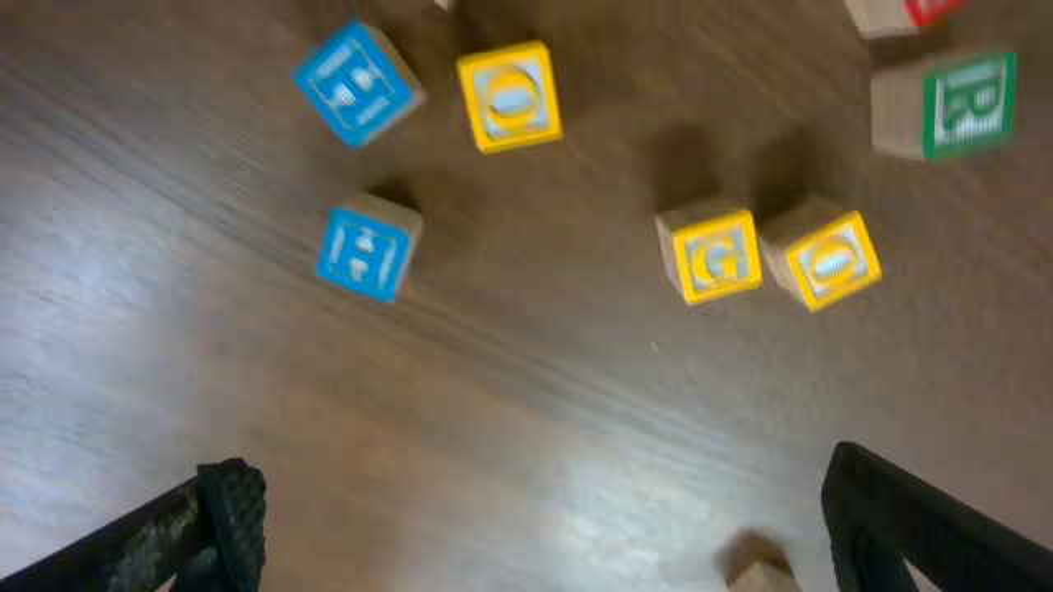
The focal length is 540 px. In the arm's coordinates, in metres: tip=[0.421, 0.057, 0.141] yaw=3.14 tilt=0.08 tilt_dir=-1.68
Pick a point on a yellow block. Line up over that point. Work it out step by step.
Yellow block: pixel (831, 260)
Going straight down, the gripper lands at: (523, 249)
Gap right in the picture ≈ 0.119 m
Gap up in the picture ≈ 0.005 m, after correcting for the viewing angle (in raw pixels, the point is below the landing spot)
Picture right, in the arm's axes = (cos(yaw), sin(yaw)) = (cos(3.14), sin(3.14)) = (-1.000, 0.002)
Picture up, in the arm's axes = (-sin(yaw), cos(yaw)) = (-0.002, -1.000)
Move = gap right · picture right + gap up · picture up = 0.119 · (-1.000, 0.002) + 0.005 · (-0.002, -1.000) = (-0.119, -0.005) m
New position = tip + move = (0.421, 0.057) + (-0.119, -0.005) = (0.302, 0.052) m
Length of the move = √((-0.119)² + (-0.005)²) = 0.119 m
Already lined up (within 0.02 m)? 0.119 ≥ 0.02, so no
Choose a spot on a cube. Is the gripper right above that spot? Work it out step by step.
Cube: pixel (374, 229)
Going straight down, the gripper lands at: (523, 249)
Gap right in the picture ≈ -0.056 m
Gap up in the picture ≈ 0.017 m
Picture right, in the arm's axes = (cos(yaw), sin(yaw)) = (cos(3.14), sin(3.14)) = (-1.000, 0.002)
Picture up, in the arm's axes = (-sin(yaw), cos(yaw)) = (-0.002, -1.000)
Move = gap right · picture right + gap up · picture up = -0.056 · (-1.000, 0.002) + 0.017 · (-0.002, -1.000) = (0.056, -0.017) m
New position = tip + move = (0.421, 0.057) + (0.056, -0.017) = (0.477, 0.040) m
Length of the move = √(0.056² + (-0.017)²) = 0.059 m
Lined up (within 0.02 m)? 0.059 ≥ 0.02, so no
